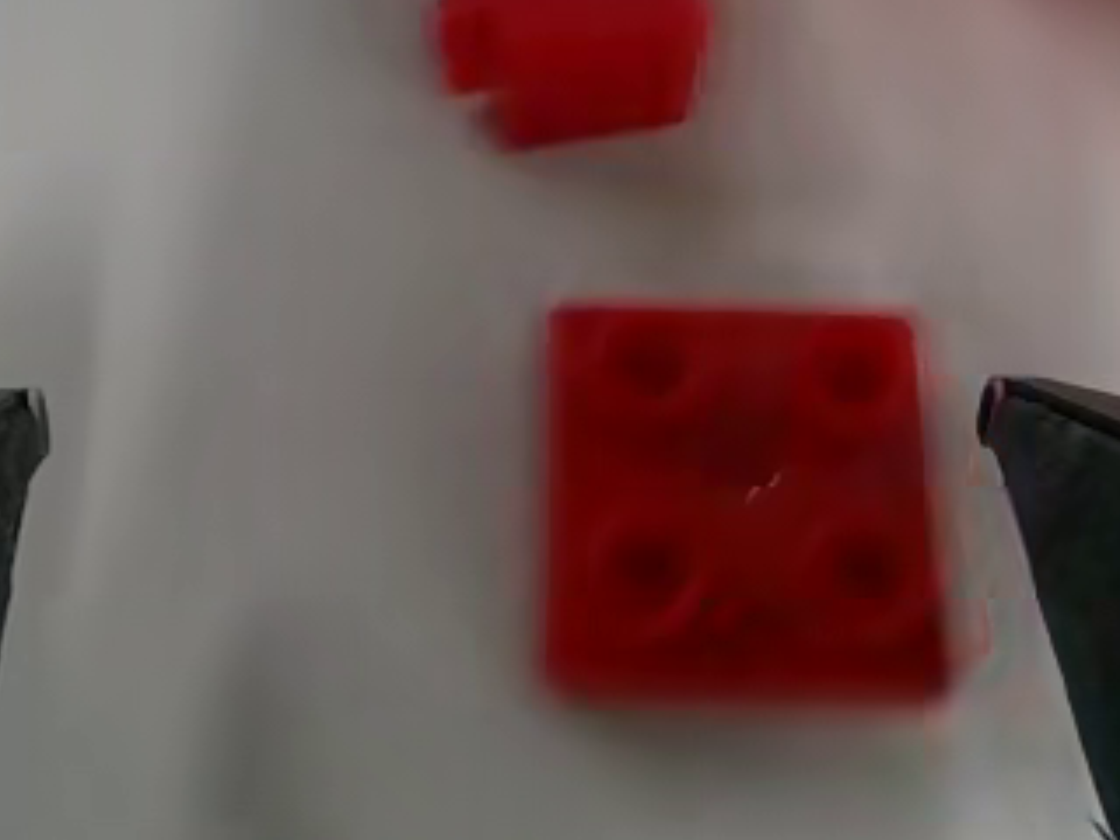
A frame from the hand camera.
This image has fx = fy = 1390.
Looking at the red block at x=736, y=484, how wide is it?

3.0 centimetres.

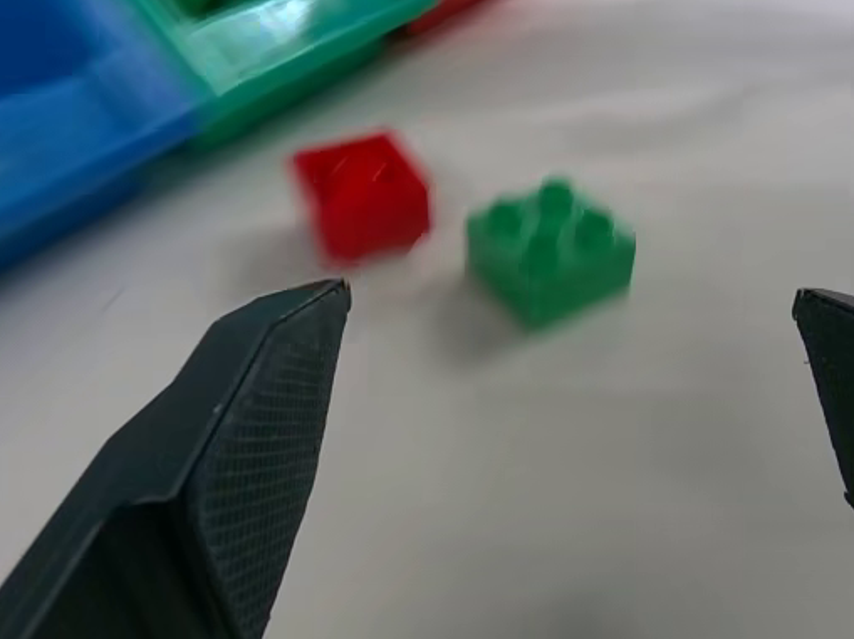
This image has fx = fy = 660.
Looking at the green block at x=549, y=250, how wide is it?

3.9 centimetres.

